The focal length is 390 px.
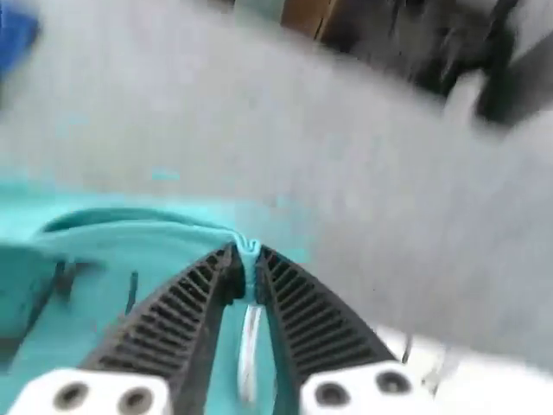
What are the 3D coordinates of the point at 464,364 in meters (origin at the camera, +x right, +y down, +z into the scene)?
(0.135, 0.113, 0.275)

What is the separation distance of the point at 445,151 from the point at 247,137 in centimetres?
17.4

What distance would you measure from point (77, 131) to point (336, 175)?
20.2 cm

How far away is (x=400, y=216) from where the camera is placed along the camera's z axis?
0.318 meters

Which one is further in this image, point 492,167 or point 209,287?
point 492,167

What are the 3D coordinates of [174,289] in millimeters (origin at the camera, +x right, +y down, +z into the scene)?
(-27, 24, 108)

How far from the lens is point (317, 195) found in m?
0.311

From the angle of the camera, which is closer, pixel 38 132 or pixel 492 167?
pixel 38 132

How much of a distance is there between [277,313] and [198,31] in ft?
1.010

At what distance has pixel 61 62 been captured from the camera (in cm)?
31.2

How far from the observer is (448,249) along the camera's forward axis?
315mm

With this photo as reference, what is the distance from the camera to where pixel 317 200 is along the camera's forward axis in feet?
1.016

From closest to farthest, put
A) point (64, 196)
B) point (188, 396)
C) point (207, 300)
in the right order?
point (188, 396) < point (207, 300) < point (64, 196)

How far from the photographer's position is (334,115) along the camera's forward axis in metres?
0.339

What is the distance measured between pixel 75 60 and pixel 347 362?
0.323m

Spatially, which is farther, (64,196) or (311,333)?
(64,196)

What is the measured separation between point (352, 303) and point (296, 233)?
0.066 metres

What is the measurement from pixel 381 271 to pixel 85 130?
0.812 feet

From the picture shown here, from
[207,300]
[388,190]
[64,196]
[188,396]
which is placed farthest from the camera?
[388,190]

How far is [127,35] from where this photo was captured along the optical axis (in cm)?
33.0

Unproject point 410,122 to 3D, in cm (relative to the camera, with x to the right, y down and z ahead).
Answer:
(12.4, -7.1, 35.0)

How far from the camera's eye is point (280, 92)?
337 millimetres

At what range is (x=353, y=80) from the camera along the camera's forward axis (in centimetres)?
35.5
